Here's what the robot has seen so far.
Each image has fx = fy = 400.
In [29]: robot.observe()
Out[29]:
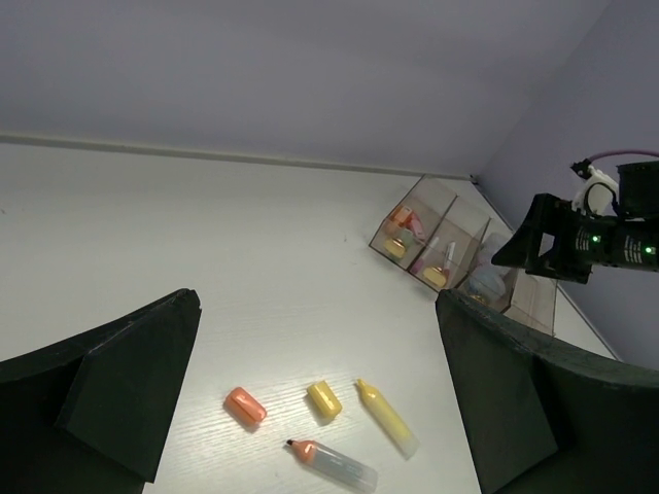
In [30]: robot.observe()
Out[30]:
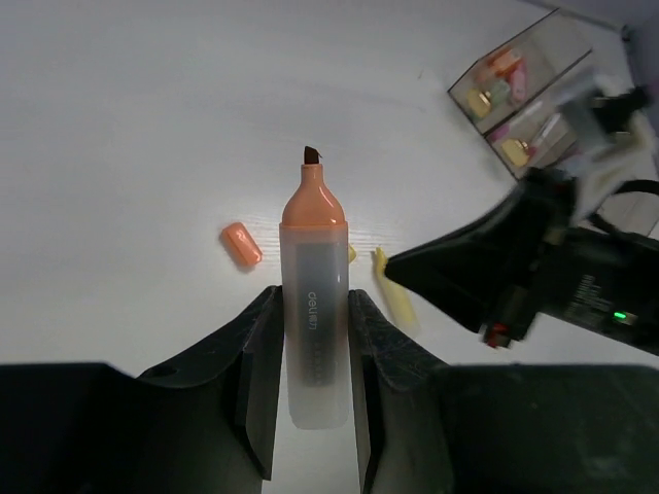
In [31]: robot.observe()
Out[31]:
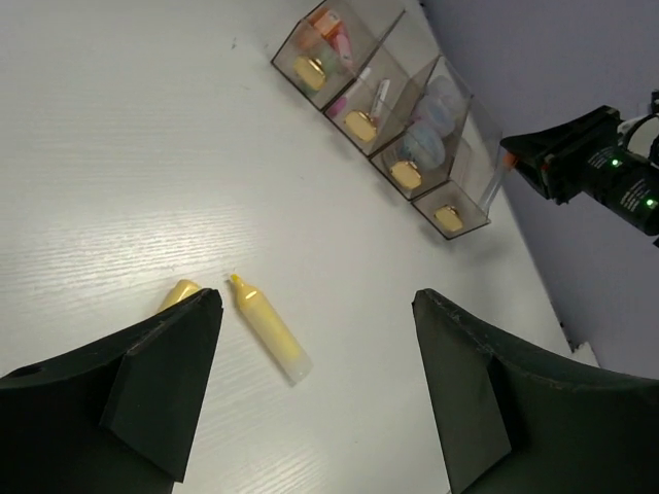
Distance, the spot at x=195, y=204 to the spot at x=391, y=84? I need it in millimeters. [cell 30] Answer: Roughly 290 millimetres in a straight line.
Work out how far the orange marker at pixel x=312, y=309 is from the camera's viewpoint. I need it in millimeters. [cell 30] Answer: The orange marker at pixel x=312, y=309 sits about 141 millimetres away.
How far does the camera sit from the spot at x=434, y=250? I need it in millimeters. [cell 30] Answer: Estimated at 259 millimetres.
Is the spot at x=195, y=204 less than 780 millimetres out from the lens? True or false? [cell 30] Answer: True.
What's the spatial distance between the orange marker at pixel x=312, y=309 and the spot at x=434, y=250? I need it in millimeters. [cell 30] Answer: Estimated: 141 millimetres.
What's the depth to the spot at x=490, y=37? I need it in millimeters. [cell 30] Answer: The camera is 598 millimetres from the spot at x=490, y=37.
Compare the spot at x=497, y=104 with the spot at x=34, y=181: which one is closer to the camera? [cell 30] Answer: the spot at x=34, y=181
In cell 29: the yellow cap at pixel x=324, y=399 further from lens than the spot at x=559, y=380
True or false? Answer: True.
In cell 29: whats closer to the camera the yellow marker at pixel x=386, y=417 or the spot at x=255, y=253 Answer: I'd say the yellow marker at pixel x=386, y=417.
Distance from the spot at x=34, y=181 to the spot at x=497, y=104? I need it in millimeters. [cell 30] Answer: That's roughly 501 millimetres.
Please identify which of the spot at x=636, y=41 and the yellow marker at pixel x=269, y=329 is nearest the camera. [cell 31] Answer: the yellow marker at pixel x=269, y=329
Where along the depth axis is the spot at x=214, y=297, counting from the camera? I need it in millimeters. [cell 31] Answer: It's roughly 145 millimetres from the lens.
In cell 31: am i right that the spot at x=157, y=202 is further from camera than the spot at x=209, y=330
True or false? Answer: True.
